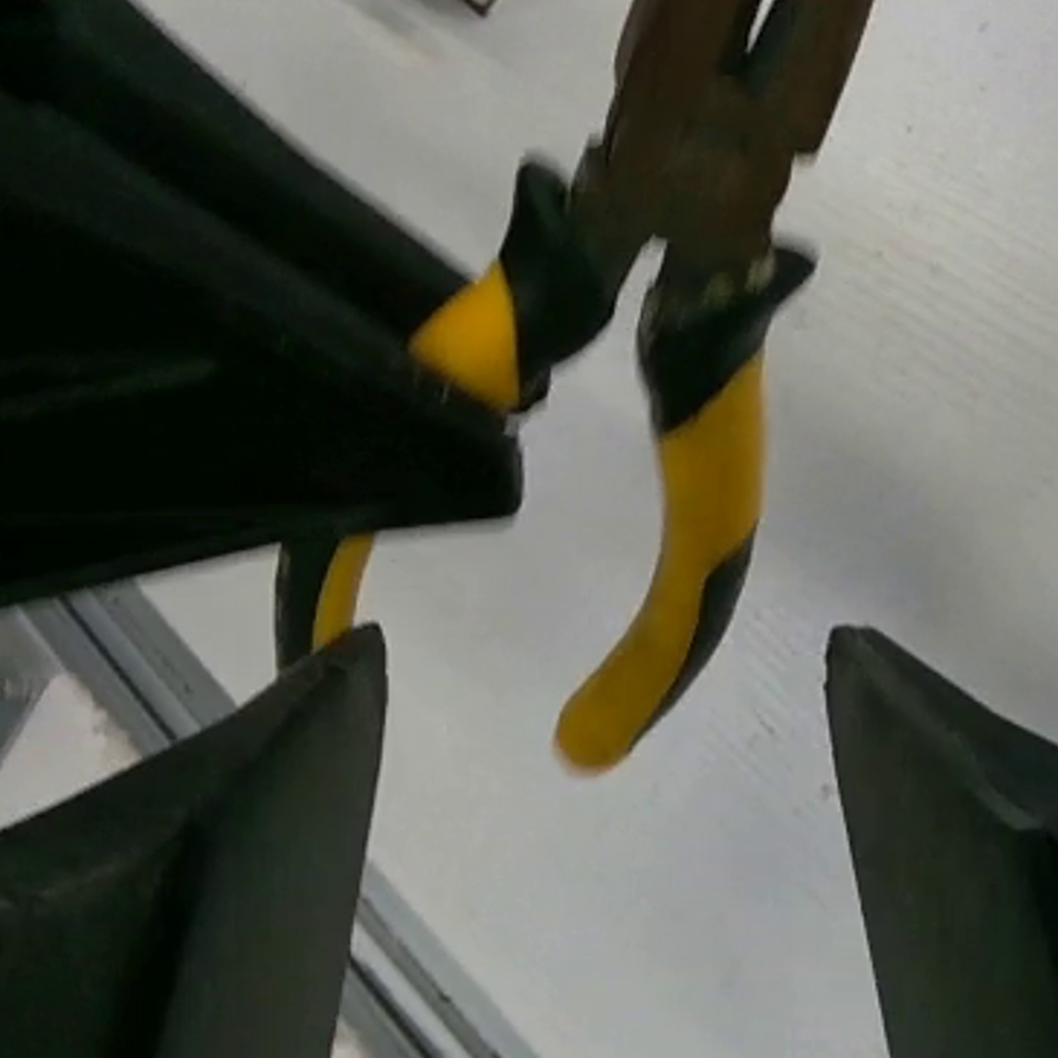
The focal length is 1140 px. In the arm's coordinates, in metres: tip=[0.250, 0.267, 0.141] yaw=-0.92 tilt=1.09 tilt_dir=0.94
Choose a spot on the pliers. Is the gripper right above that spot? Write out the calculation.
Pliers: pixel (731, 65)
Spot straight below the gripper: (620, 656)
Gap right in the picture ≈ 0.034 m
Gap up in the picture ≈ 0.055 m
Picture right, in the arm's axes = (cos(yaw), sin(yaw)) = (cos(-0.92), sin(-0.92)) = (0.606, -0.796)
Picture up, in the arm's axes = (-sin(yaw), cos(yaw)) = (0.796, 0.606)
Move = gap right × picture right + gap up × picture up = 0.034 × (0.606, -0.796) + 0.055 × (0.796, 0.606) = (0.064, 0.006) m
Target = tip + move = (0.250, 0.267) + (0.064, 0.006) = (0.314, 0.273) m
Distance to move = √(0.064² + 0.006²) = 0.064 m
Lined up (within 0.02 m)? 0.064 ≥ 0.02, so no
